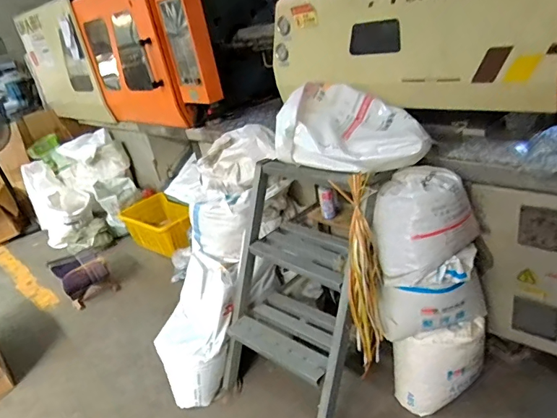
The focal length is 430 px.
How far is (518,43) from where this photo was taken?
1.29 m

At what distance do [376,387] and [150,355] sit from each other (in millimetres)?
975

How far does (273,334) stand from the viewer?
5.288 ft

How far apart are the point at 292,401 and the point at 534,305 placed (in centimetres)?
92.0

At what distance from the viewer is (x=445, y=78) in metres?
1.46

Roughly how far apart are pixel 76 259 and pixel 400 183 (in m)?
1.85

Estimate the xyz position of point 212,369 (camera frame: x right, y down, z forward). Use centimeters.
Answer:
(-25.9, 62.4, 166.5)

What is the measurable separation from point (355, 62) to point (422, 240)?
79.9 centimetres

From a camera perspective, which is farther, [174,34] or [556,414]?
[174,34]

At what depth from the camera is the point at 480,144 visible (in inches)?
57.81

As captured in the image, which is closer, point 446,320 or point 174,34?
point 446,320

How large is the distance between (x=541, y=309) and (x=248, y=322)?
104.2cm

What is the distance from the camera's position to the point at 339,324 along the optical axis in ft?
4.74

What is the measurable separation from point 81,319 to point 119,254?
419mm

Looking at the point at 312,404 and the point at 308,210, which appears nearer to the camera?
the point at 312,404

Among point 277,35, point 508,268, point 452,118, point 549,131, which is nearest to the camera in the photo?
point 549,131

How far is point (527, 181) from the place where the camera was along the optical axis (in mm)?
1274

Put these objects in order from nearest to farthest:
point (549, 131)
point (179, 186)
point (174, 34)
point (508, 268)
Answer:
point (549, 131), point (508, 268), point (174, 34), point (179, 186)

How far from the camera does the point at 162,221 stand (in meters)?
2.88

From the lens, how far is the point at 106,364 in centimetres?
192.3

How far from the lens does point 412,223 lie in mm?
1295

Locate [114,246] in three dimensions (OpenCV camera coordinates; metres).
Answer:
(-1.020, 0.233, 2.684)

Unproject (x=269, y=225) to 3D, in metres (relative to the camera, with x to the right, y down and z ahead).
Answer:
(-0.042, 0.074, 1.926)
